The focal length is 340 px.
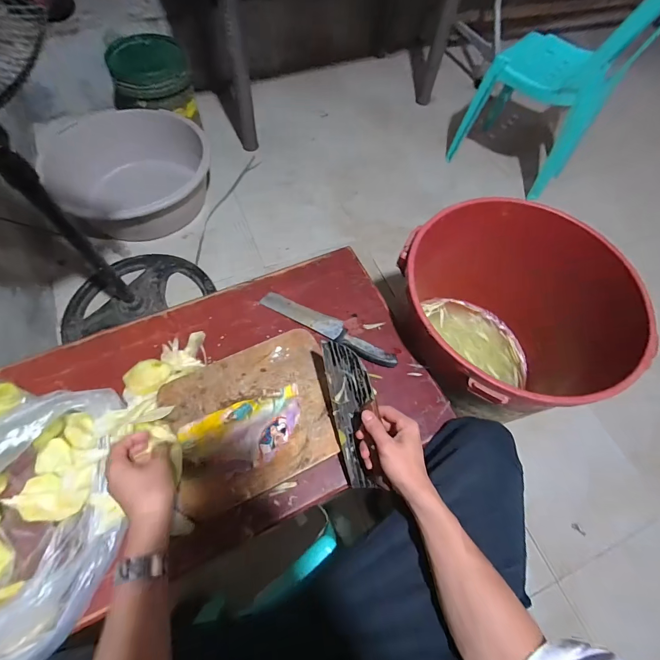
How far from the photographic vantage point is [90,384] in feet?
2.007

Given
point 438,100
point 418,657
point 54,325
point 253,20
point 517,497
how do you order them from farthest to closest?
1. point 438,100
2. point 253,20
3. point 54,325
4. point 517,497
5. point 418,657

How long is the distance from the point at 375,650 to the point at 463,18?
2.641m

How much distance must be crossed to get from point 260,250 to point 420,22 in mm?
1603

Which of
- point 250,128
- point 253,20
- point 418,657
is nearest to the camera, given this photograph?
point 418,657

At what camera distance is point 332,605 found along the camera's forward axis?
43.8 centimetres

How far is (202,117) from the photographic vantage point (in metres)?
1.612

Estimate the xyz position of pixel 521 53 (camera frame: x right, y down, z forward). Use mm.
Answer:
(724, -1044, 1289)

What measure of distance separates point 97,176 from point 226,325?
45.30 inches

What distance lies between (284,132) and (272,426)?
5.002 ft

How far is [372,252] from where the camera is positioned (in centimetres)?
132.3

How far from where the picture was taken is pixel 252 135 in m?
1.472

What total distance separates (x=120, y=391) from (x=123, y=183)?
1.180 m

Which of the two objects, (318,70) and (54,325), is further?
(318,70)

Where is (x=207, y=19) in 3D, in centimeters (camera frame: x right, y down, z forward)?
(-51.4, -130.6, 143.7)

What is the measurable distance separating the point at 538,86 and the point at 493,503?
5.097ft

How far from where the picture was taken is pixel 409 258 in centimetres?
64.3

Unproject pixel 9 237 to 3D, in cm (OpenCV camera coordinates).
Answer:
(-98.9, -28.5, 105.3)

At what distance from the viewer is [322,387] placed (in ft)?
1.978

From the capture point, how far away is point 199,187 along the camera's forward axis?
4.291ft

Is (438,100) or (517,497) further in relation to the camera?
(438,100)

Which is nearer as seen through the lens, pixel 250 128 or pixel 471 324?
pixel 471 324

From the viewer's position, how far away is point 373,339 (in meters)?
0.682
